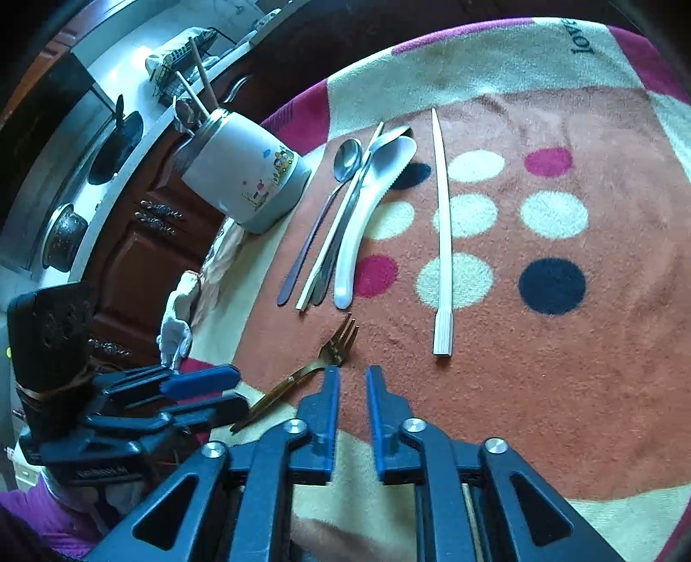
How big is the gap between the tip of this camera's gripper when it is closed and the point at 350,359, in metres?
0.019

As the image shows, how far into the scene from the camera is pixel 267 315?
212 mm

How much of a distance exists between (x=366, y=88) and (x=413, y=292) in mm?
241

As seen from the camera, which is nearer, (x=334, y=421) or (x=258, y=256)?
(x=334, y=421)

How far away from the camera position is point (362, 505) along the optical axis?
0.354 ft

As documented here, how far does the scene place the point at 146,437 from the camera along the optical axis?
0.302 ft

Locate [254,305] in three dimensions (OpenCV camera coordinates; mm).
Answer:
(-84, -1, 230)

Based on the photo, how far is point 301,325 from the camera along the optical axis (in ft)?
0.597

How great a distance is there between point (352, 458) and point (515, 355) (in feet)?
0.308

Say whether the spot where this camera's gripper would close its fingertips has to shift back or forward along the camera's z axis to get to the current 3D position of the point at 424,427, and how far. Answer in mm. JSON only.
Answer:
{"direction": "back", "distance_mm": 52}

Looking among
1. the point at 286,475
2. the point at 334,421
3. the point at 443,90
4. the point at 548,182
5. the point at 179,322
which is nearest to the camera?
the point at 286,475

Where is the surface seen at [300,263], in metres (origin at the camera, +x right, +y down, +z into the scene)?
(-0.037, -0.034, 0.207)

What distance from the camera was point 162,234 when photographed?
633 mm

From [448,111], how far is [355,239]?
0.148 meters

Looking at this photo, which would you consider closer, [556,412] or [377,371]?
[556,412]

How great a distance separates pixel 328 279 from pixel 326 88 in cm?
25.8

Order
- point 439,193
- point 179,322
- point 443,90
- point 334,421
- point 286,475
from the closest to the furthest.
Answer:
1. point 286,475
2. point 334,421
3. point 439,193
4. point 443,90
5. point 179,322

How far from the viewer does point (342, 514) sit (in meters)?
0.111

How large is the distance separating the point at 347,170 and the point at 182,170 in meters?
0.161

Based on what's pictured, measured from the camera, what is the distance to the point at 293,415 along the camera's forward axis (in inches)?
6.20

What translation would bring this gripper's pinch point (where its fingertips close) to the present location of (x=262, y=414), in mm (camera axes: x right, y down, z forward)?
(-63, 41, 45)

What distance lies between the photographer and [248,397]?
0.191 metres

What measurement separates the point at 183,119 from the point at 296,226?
20.5cm

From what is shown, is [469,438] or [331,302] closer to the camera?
[469,438]

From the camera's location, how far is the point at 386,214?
6.74 inches

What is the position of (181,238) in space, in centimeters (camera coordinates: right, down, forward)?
(-50.9, -20.9, 68.3)

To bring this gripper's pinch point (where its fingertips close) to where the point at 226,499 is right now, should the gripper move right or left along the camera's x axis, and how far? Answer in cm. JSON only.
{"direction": "left", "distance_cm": 3.6}
